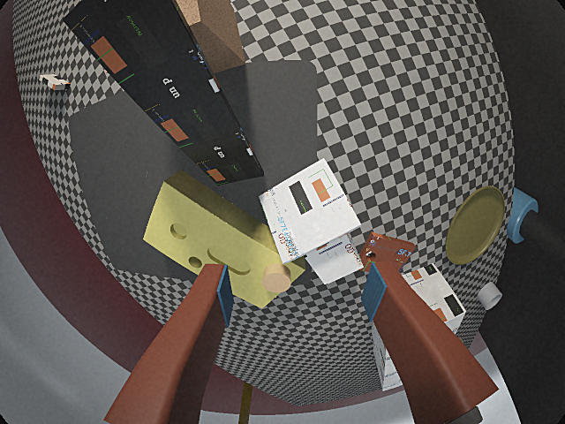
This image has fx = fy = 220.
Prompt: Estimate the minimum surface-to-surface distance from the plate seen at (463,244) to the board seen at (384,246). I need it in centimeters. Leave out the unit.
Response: 5.1

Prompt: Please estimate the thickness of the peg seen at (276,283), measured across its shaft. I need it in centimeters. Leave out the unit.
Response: 2.9

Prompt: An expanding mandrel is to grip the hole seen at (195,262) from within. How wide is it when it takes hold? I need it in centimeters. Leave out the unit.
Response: 1.6

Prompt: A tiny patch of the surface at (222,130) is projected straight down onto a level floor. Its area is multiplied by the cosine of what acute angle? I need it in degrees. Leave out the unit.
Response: 46

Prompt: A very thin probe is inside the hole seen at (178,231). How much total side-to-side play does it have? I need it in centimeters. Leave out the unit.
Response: 2.0

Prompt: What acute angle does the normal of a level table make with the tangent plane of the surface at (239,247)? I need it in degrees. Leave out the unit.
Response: 90

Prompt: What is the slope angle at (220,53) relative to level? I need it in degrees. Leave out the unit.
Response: 90

